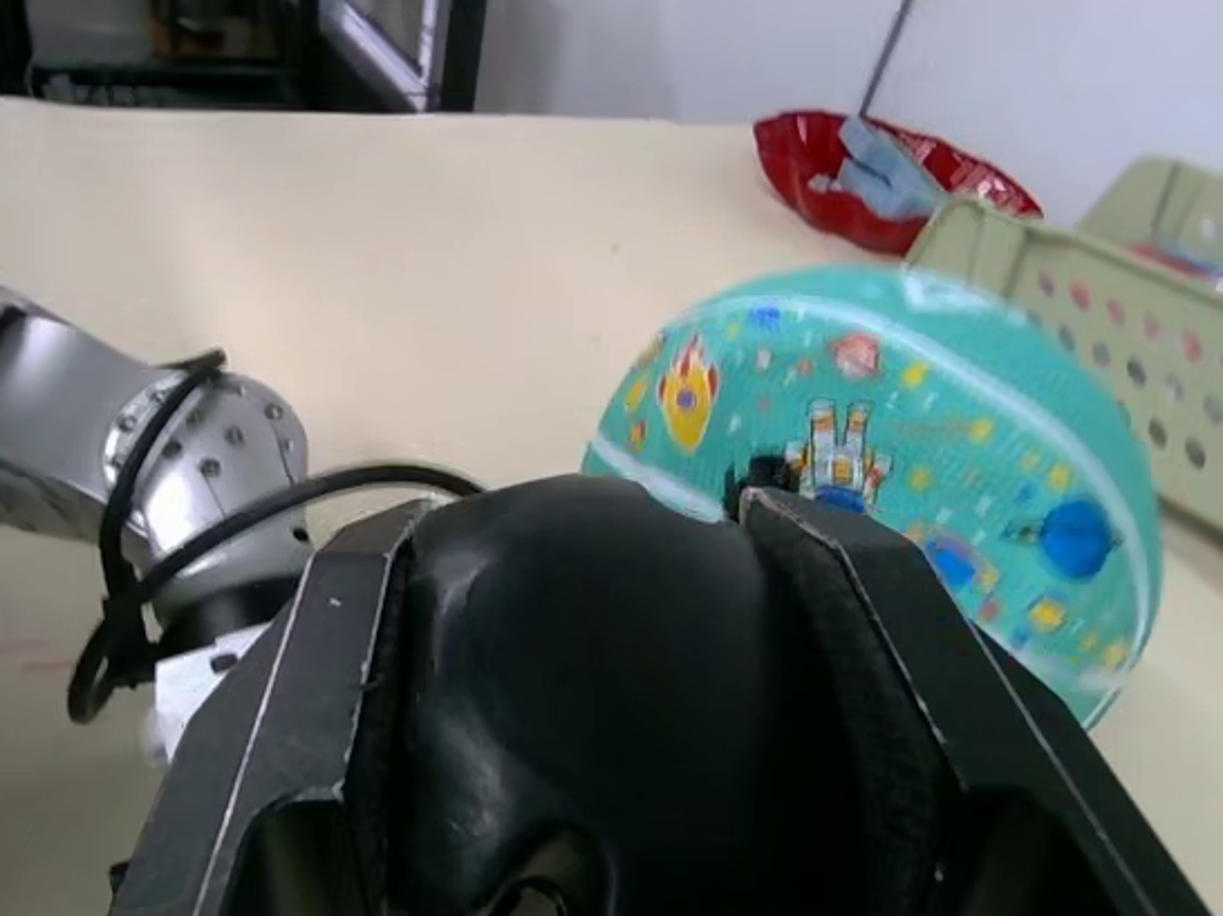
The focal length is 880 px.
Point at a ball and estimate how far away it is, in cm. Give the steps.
Location: (888, 491)
Endpoints: (670, 323), (1161, 573)
Size in pixels = √((1161 − 670)² + (573 − 323)²) = 551 px
Physical size ≈ 14.8 cm
Depth = focal length × physical size ÷ size in pixels = 880 × 14.8 ÷ 551 = 23.6 cm
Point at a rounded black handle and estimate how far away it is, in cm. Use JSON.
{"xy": [574, 726], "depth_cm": 6.6}
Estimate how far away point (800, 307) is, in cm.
24.2
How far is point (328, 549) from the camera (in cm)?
7.9
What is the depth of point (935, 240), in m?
0.49
